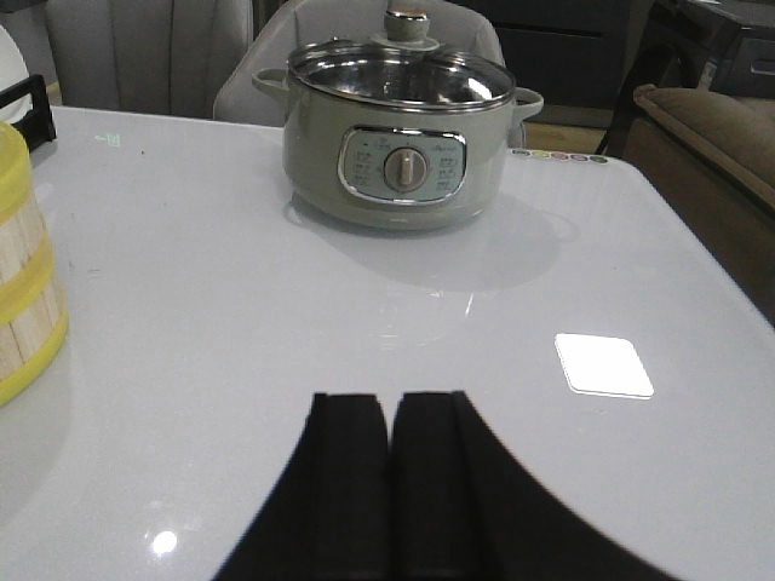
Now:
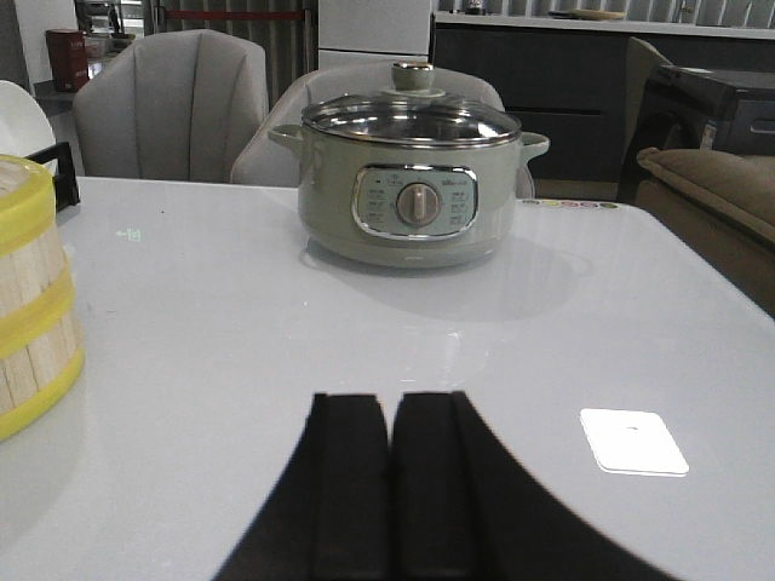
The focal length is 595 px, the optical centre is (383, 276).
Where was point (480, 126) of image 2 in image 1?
[474, 84]
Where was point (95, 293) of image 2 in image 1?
[76, 248]
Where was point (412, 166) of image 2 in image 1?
[401, 130]
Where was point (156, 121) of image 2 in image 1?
[134, 35]
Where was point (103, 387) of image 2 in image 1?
[88, 356]
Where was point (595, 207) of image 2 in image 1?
[584, 161]
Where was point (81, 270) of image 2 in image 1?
[61, 220]
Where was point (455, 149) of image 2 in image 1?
[447, 113]
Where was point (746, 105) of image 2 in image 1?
[749, 44]
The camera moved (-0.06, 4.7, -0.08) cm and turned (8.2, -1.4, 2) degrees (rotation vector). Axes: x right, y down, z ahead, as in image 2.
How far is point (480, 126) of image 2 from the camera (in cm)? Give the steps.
In image 1: (474, 84)
Lens distortion: small
With the camera's turn undone = (474, 84) rotated by (-8.2, 1.4, -2) degrees = (480, 171)
Parallax in y = 171 − 126 = 45 px
Pixels from centre = 171 − 276 = -105 px
Depth = (focal length × move down − pixels from centre × move ahead) / parallax = (595 × 4.7 − (-105) × (-0.08)) / 45 = (2796.5 − 8.4) / 45 = 2788.1 / 45 = 62.0 cm
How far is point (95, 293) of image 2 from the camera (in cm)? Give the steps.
In image 1: (76, 248)
Lens distortion: small
With the camera's turn undone = (76, 248) rotated by (-8.2, 1.4, -2) degrees = (93, 344)
Parallax in y = 344 − 293 = 51 px
Pixels from centre = 344 − 276 = 68 px
Depth = (focal length × move down − pixels from centre × move ahead) / parallax = (595 × 4.7 − 68 × (-0.08)) / 51 = (2796.5 − (-5.44)) / 51 = 2801.94 / 51 = 54.9 cm
